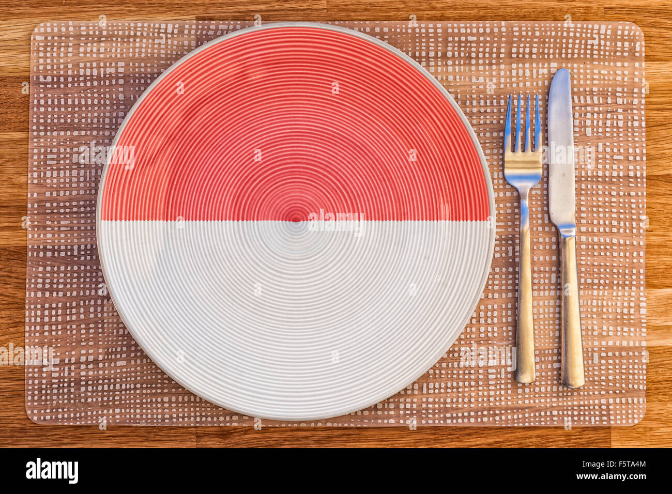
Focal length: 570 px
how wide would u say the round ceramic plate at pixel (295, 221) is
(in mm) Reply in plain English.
In reality, the round ceramic plate at pixel (295, 221) is 277 millimetres wide.
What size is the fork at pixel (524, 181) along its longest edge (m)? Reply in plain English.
In real life, the fork at pixel (524, 181) is about 0.203 metres long.
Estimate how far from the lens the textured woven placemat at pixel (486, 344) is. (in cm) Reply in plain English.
The depth of the textured woven placemat at pixel (486, 344) is 41.0 centimetres.
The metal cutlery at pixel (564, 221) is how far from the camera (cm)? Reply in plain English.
Along the camera's viewing axis, the metal cutlery at pixel (564, 221) is 40.6 centimetres out.
